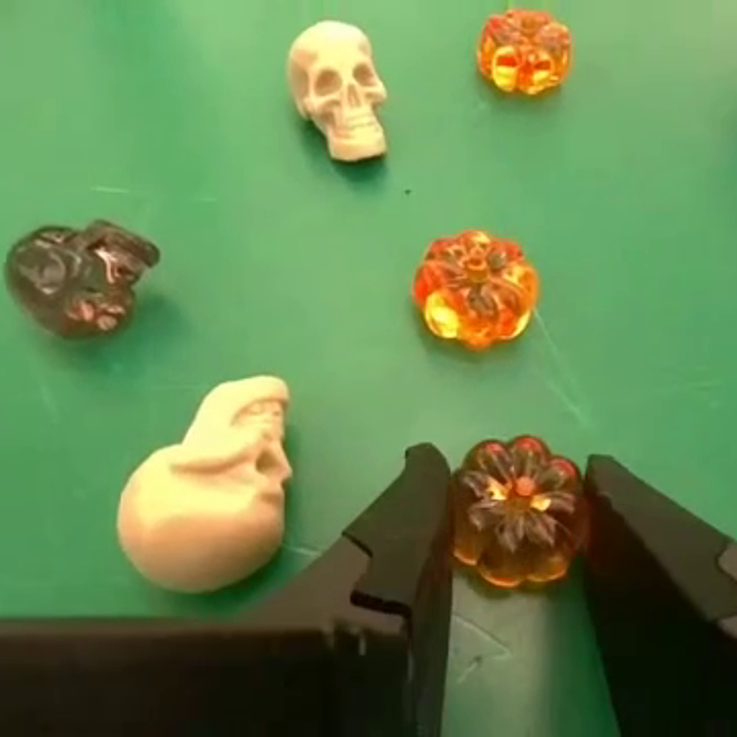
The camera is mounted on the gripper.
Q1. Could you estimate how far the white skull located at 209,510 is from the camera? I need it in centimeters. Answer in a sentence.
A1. Looking through the camera, the white skull located at 209,510 is about 8.8 centimeters away.

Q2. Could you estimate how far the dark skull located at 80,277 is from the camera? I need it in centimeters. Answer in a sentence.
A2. Looking through the camera, the dark skull located at 80,277 is about 10.6 centimeters away.

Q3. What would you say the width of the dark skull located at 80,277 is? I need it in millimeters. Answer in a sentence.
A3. The dark skull located at 80,277 is approximately 21 millimeters in width.

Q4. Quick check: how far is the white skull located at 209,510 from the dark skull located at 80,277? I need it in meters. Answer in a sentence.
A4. In the real scene, the white skull located at 209,510 and the dark skull located at 80,277 are separated by 0.047 meters, point to point.

